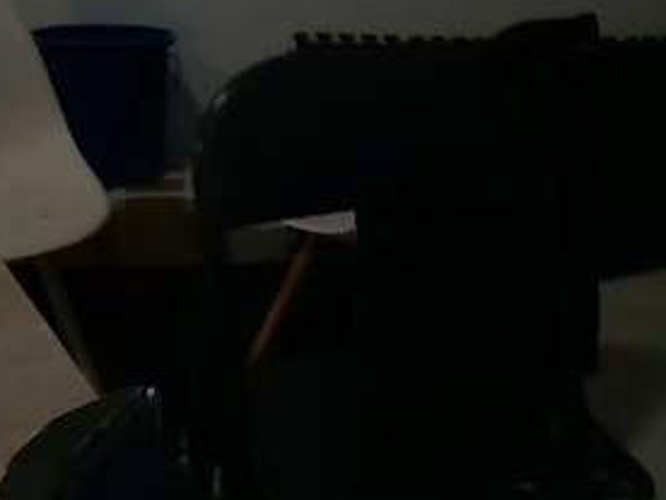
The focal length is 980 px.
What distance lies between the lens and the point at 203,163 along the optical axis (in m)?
0.958

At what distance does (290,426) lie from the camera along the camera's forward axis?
95.8 cm

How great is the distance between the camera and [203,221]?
3.133 ft

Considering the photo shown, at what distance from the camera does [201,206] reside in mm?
957

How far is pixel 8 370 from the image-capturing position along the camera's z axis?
1.374 feet

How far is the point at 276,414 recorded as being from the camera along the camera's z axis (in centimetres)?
98.1
